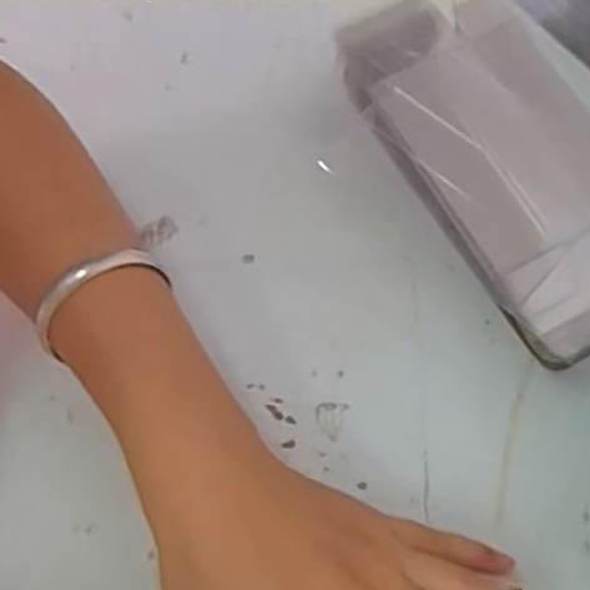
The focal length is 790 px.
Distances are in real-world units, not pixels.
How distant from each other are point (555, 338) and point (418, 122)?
4.80 inches

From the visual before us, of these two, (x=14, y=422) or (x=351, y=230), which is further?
(x=351, y=230)

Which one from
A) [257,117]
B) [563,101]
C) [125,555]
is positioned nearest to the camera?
[125,555]

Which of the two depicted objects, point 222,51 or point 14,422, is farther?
point 222,51

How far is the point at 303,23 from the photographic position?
18.13 inches

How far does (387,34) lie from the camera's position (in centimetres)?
40.3

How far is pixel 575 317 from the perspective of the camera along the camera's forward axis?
1.108 feet

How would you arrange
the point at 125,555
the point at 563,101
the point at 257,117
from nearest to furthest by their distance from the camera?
the point at 125,555
the point at 563,101
the point at 257,117

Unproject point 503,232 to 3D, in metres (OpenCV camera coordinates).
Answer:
(0.094, -0.028, 0.352)

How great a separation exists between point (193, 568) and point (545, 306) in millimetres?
184

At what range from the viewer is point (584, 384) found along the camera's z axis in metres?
0.361

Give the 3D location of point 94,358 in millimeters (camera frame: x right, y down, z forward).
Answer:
(-74, 24, 296)

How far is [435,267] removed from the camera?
1.266 ft

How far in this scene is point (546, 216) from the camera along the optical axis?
35.2cm

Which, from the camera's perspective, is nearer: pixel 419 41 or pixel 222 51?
pixel 419 41

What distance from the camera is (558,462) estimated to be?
34.5 cm

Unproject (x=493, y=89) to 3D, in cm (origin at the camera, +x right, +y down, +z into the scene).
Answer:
(9.6, -10.0, 38.1)

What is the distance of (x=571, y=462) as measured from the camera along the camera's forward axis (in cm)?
34.5

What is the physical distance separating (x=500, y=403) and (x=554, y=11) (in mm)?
247

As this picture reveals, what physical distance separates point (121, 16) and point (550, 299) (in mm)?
293

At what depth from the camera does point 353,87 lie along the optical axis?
15.65 inches

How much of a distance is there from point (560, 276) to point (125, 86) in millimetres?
252

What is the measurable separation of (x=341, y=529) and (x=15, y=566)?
13.7 centimetres
